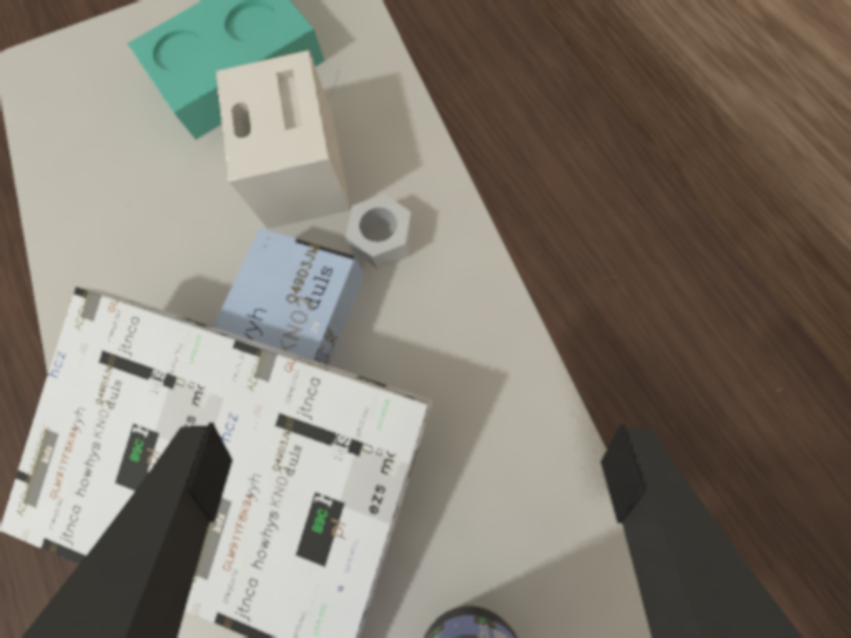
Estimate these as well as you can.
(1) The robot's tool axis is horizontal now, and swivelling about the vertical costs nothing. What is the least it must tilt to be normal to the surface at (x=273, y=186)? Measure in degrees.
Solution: approximately 0 degrees
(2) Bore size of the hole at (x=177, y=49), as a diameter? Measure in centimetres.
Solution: approximately 3.0 cm
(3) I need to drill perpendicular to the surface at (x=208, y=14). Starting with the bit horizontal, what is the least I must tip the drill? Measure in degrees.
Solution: approximately 90 degrees
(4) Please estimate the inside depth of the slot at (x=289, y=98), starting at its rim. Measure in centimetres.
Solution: approximately 0.5 cm
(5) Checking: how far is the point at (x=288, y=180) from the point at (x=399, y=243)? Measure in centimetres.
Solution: approximately 6.3 cm
